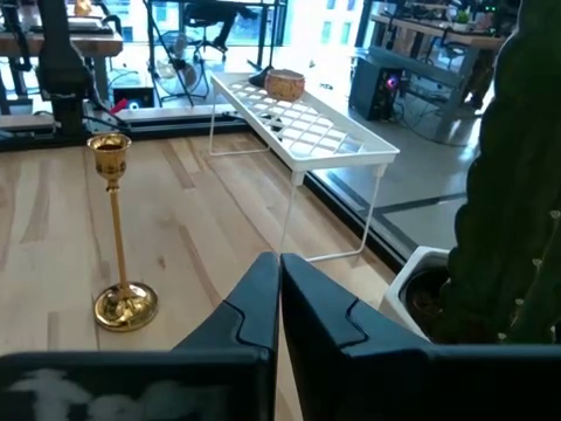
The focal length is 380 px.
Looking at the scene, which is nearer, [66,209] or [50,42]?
[66,209]

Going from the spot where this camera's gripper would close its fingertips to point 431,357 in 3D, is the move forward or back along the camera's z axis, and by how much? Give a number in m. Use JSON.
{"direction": "back", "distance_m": 0.071}

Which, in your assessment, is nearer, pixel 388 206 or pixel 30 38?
pixel 30 38

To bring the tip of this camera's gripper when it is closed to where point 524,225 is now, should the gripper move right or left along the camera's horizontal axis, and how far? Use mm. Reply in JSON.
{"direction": "right", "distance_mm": 128}

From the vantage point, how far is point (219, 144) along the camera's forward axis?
0.77m

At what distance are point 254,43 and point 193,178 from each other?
175.10 inches

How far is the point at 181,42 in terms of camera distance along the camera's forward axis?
346.2 cm

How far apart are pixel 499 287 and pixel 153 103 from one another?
2393 mm

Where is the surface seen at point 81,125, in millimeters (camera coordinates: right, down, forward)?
(-375, -160, 684)

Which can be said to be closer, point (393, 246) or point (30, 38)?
point (393, 246)

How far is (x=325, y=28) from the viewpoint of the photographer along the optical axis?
15.197ft

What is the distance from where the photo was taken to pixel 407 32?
358.0 cm

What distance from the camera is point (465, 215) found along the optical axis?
23.5 cm

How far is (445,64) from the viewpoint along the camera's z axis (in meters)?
3.39

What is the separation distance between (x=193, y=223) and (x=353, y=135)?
0.25 meters

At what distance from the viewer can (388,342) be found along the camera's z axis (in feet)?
0.20

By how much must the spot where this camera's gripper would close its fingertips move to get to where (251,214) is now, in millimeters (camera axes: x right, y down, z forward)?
(-46, -12, 462)

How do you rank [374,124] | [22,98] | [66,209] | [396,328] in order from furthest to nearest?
1. [374,124]
2. [22,98]
3. [66,209]
4. [396,328]

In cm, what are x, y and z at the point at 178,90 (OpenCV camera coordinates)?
(-93.2, -109.0, 337.8)

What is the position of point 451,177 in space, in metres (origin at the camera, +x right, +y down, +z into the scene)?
(1.207, -0.237, 2.782)

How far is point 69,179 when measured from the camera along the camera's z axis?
587 millimetres

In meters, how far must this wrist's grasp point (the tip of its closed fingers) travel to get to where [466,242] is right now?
0.17

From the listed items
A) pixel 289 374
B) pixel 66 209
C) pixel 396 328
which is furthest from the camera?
pixel 66 209

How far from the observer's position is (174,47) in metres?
3.46

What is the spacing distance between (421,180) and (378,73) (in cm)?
122.7

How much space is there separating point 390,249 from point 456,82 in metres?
3.11

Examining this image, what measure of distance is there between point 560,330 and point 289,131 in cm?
31.7
